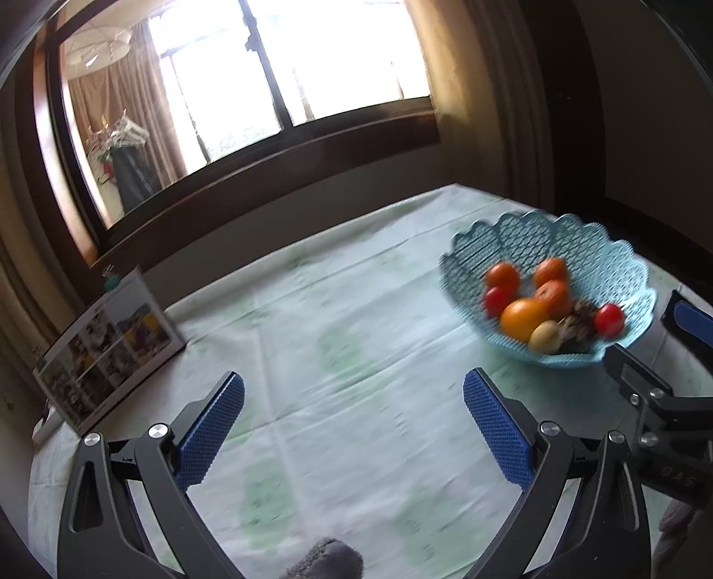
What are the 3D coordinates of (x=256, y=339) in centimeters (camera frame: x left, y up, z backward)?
(11.8, -5.5, -32.0)

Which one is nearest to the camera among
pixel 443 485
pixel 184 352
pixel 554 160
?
pixel 443 485

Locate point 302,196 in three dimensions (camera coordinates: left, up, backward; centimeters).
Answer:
(13.8, 26.9, -70.9)

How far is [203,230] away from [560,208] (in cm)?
173.3

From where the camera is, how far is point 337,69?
2.161ft

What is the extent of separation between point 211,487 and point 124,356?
262 millimetres

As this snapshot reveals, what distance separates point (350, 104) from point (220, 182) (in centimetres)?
48.8

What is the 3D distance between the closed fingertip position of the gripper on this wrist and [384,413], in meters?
0.095

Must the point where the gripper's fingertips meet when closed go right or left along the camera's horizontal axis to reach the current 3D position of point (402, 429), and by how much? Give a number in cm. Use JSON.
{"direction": "right", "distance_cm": 3.7}

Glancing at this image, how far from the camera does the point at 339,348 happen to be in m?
0.271

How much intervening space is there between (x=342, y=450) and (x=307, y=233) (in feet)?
2.150

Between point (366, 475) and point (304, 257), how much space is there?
0.356 m

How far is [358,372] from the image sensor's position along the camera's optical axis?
0.794 ft

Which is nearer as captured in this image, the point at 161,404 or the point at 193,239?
the point at 161,404

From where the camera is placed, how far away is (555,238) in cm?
25.2

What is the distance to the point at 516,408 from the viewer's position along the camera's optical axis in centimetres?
7.4

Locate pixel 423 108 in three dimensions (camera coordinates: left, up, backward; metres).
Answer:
(-0.252, 0.668, -0.794)

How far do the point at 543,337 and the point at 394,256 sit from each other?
250mm

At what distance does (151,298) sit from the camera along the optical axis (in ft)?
1.059

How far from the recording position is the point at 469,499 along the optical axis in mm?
126

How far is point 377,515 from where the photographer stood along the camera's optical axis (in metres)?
0.135

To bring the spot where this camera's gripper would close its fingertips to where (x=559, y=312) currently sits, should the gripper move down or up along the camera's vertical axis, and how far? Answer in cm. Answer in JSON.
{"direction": "up", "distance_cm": 2.0}

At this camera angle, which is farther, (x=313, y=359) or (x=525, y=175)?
(x=525, y=175)

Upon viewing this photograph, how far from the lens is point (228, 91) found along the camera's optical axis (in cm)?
58.9

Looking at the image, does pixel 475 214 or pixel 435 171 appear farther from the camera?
pixel 435 171

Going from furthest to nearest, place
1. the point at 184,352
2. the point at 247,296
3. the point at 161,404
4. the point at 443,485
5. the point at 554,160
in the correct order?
the point at 554,160, the point at 247,296, the point at 184,352, the point at 161,404, the point at 443,485

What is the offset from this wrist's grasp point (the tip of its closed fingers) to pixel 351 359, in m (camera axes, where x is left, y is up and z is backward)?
(0.001, -0.027, -0.126)
